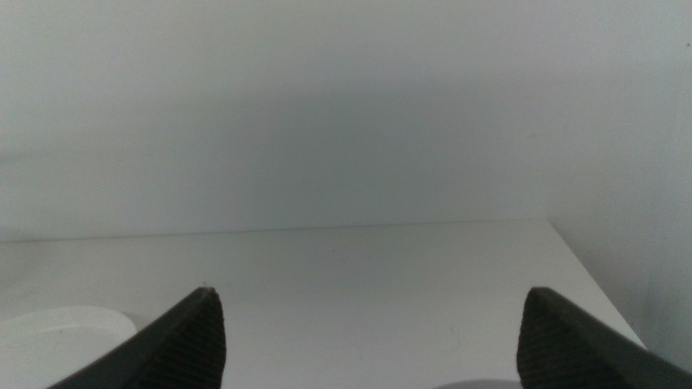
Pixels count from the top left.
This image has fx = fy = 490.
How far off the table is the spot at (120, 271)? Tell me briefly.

Its height is 0.000 meters.

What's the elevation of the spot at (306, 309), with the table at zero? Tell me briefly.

Its height is 0.000 meters.

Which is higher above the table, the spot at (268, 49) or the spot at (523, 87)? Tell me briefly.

It's the spot at (268, 49).

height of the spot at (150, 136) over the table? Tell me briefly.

Its height is 0.142 meters.

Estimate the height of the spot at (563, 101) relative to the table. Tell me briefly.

It's 0.157 meters up.

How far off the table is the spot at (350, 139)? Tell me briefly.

Its height is 0.125 meters.

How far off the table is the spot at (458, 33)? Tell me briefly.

It's 0.243 meters up.

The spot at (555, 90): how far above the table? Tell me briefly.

It's 0.170 meters up.

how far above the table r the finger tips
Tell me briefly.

I'd estimate 0.207 meters.

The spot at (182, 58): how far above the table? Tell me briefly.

It's 0.235 meters up.

